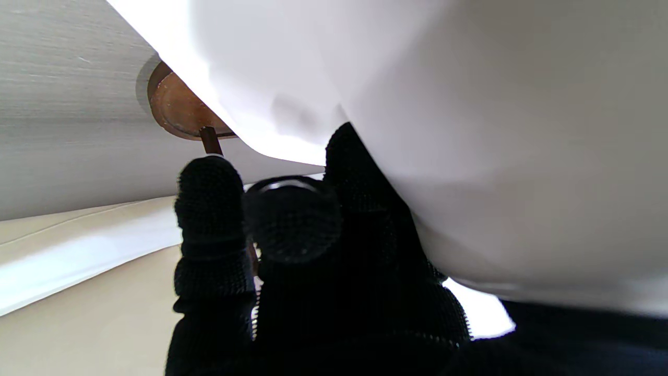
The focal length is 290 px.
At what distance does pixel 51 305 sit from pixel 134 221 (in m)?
0.12

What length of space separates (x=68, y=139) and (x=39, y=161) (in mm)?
41

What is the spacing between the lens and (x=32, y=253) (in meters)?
0.31

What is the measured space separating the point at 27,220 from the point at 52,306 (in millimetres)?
103

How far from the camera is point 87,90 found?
8.32 inches

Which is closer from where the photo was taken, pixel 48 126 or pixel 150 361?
pixel 48 126

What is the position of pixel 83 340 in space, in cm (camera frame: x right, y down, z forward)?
(-27.1, 16.4, 29.6)

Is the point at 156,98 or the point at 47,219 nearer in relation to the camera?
the point at 156,98

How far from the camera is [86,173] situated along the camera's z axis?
304mm

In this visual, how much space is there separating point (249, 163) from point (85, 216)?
0.21 m

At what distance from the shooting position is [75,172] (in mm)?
293

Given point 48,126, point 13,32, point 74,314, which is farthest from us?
point 74,314

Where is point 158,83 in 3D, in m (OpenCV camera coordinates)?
(-0.141, -0.079, 0.219)

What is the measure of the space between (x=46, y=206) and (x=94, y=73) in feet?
0.73

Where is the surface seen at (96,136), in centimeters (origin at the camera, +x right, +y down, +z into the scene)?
(-22.6, -4.5, 26.1)

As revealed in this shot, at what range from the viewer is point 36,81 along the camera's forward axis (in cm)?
18.9

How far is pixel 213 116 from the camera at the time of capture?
280mm

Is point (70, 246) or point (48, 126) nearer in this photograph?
point (48, 126)

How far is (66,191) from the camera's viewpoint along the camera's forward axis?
314 mm

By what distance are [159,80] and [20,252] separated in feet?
0.90

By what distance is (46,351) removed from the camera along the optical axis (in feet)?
0.92

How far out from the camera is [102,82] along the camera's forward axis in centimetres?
21.0

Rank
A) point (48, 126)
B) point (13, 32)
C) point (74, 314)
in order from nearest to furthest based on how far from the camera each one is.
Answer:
1. point (13, 32)
2. point (48, 126)
3. point (74, 314)
